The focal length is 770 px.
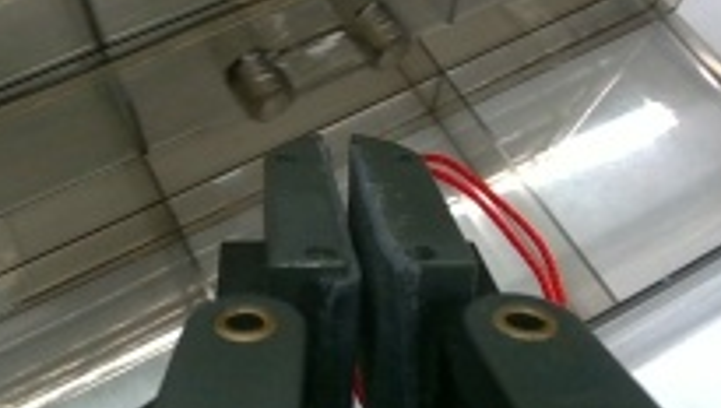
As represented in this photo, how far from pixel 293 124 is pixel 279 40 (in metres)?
0.059

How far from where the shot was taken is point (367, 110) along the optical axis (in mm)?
202

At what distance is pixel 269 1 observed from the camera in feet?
0.433

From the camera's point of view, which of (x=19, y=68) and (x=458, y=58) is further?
(x=458, y=58)

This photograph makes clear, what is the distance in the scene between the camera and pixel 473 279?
3.12 inches

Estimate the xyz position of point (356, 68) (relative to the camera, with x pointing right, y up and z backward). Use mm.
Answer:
(-1, 26, -147)

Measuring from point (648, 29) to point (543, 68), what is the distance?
0.116 ft

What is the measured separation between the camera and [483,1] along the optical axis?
17.2 centimetres

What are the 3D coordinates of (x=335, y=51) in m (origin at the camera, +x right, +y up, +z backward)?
(-0.005, 0.029, -0.145)

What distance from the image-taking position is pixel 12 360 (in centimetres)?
16.6

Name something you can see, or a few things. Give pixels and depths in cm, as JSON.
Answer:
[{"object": "bottom drawer", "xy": [655, 131], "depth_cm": 20.8}]

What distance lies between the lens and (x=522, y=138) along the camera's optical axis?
0.203m

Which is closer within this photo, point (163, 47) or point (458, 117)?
point (163, 47)

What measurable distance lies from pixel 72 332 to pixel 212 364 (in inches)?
4.66

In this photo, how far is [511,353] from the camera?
0.227 ft

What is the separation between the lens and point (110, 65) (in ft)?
0.406

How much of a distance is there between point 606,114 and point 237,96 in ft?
0.364

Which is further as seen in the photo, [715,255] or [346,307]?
[715,255]
